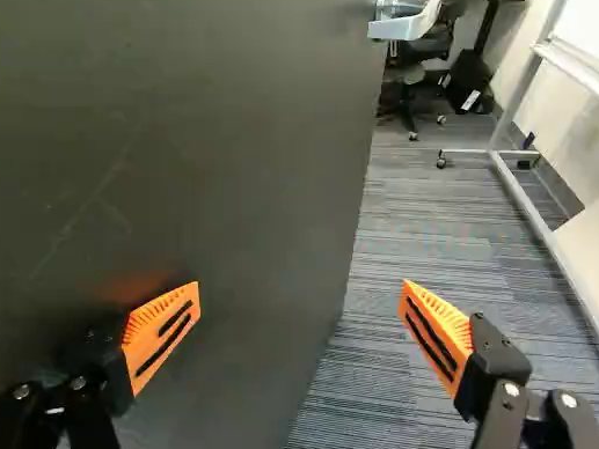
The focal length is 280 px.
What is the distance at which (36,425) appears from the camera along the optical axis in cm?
9.3

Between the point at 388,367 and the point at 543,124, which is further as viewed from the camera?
the point at 543,124

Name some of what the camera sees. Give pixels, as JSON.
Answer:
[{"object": "door", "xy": [163, 109]}, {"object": "silver handle", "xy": [407, 16]}]

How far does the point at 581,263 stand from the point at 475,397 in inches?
59.35

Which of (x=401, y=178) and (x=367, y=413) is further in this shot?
(x=401, y=178)

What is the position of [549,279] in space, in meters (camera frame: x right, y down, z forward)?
(1.076, 0.237, 1.205)

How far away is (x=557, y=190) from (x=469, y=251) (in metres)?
0.70

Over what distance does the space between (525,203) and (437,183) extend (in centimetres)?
44.1

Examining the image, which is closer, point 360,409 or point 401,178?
point 360,409

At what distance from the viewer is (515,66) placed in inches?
77.21

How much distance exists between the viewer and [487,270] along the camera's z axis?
1.25 m

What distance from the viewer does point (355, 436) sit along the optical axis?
85.9cm

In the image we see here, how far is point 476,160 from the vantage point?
1.81 metres

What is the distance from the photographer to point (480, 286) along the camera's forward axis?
119.9cm

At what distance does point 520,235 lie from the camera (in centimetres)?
137.8

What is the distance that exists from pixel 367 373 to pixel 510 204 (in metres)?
1.23

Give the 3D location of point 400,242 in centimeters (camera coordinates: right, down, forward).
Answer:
(49.4, 8.9, 137.9)

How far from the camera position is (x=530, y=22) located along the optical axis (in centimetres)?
181.6
